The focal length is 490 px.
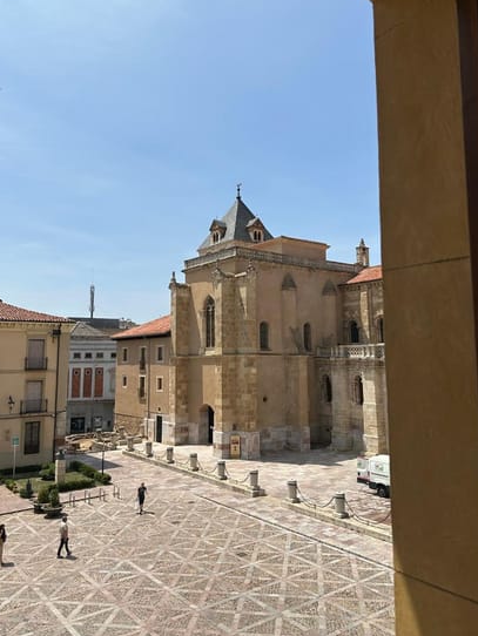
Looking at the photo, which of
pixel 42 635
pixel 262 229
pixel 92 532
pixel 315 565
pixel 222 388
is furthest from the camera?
pixel 262 229

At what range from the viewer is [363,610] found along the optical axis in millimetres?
10803

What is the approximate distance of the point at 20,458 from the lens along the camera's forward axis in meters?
24.7

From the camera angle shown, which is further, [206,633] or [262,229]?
[262,229]

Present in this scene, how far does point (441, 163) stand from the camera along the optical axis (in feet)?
6.81

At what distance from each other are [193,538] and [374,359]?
15.5m

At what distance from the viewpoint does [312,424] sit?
103 feet

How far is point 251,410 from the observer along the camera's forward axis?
1099 inches

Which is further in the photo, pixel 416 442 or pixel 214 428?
pixel 214 428

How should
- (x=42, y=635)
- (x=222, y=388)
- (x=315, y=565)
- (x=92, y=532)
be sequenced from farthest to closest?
(x=222, y=388)
(x=92, y=532)
(x=315, y=565)
(x=42, y=635)

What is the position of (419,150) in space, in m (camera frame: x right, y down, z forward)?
(0.80, -0.74, 2.17)

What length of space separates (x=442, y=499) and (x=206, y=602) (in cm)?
1085

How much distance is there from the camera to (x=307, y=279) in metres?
32.2

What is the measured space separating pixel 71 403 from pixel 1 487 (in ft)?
96.4

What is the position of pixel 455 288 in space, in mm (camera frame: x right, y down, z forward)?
(869, -122, 1999)

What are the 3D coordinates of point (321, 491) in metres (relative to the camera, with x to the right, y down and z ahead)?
(3.39, 7.14, 20.67)

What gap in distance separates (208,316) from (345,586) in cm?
2081

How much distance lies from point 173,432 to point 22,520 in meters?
14.8

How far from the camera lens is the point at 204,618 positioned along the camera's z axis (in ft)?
34.3

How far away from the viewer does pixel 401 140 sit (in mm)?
2255

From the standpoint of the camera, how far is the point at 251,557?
13.8m

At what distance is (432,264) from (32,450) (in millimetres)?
26552
